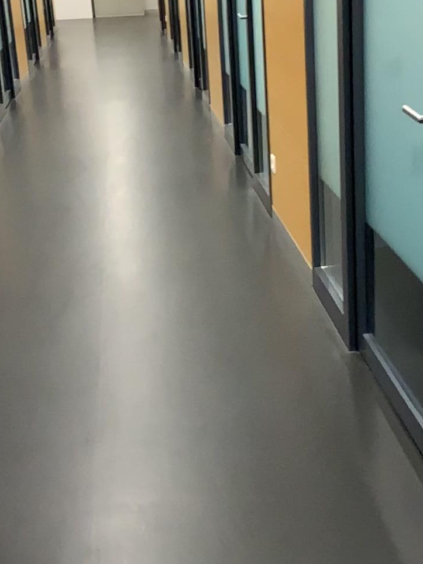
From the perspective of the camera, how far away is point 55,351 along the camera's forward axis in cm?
349

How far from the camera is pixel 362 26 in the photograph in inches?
119

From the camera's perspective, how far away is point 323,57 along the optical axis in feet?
10.2

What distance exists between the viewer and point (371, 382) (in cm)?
314

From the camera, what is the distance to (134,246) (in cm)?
454

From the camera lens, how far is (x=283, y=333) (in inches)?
139

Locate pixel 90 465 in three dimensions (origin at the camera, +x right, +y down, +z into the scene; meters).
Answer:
(-0.34, 0.52, 2.75)

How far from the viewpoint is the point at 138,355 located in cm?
341

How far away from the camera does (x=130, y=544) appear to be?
240cm

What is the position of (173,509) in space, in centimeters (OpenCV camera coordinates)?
(-10, 59, 253)

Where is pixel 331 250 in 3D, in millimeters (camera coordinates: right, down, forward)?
(446, -117, 3435)

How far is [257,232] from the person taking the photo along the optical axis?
15.3ft
